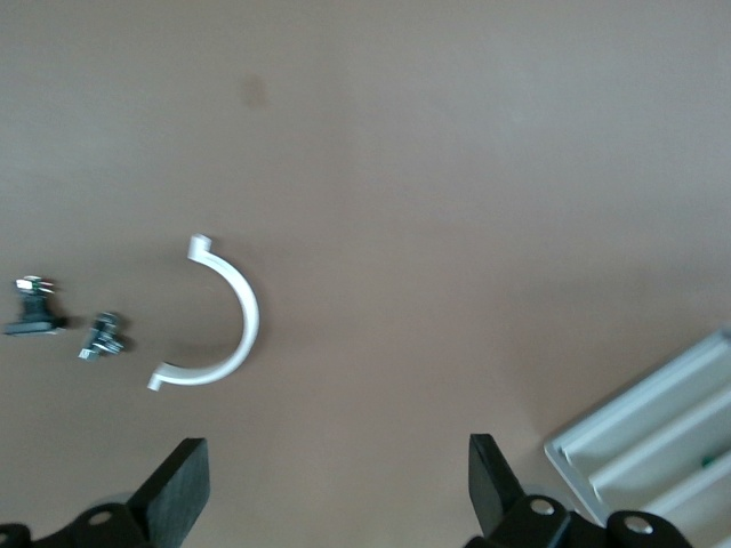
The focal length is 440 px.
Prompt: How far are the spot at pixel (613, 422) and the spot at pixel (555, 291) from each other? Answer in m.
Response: About 0.187 metres, straight-line.

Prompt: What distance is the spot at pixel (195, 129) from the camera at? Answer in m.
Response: It's about 0.474 metres away.

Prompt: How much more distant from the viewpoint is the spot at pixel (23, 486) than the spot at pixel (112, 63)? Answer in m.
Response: Just about 0.111 metres.

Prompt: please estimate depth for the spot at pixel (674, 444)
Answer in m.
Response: Close to 0.502 metres.

